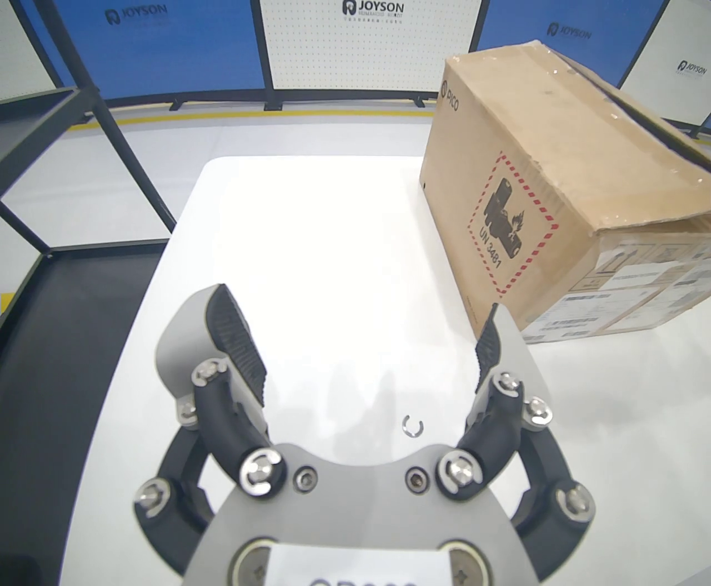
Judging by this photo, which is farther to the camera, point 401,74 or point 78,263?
point 401,74

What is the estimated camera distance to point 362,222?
0.376 m

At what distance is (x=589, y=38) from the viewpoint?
1780mm

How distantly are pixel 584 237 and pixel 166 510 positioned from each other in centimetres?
21.8

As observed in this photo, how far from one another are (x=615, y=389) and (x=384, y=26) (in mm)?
2401

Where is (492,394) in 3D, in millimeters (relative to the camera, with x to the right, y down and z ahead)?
(39, 30, 78)

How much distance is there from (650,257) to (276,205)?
0.405m

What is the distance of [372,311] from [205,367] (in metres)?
0.228

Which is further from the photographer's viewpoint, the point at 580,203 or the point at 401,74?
the point at 401,74

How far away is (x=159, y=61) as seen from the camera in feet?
5.417

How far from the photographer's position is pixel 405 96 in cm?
210.3

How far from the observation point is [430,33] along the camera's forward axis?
5.773ft

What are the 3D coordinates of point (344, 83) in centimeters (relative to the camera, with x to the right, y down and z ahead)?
(-13.9, -159.4, 195.8)

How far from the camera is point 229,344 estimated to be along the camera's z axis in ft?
0.289

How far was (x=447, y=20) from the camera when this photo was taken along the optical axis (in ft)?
5.615

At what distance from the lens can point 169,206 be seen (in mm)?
1290

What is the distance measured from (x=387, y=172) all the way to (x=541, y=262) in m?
0.332

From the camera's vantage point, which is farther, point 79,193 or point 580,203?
point 79,193

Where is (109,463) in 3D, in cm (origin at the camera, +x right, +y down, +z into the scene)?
(-20.7, 13.9, 20.0)

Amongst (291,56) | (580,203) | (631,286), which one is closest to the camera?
(580,203)

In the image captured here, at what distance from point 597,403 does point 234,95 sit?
2596 mm

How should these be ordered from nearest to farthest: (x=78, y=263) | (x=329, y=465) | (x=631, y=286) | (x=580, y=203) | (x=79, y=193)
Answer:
(x=329, y=465) → (x=580, y=203) → (x=631, y=286) → (x=78, y=263) → (x=79, y=193)

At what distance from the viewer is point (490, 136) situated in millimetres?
225
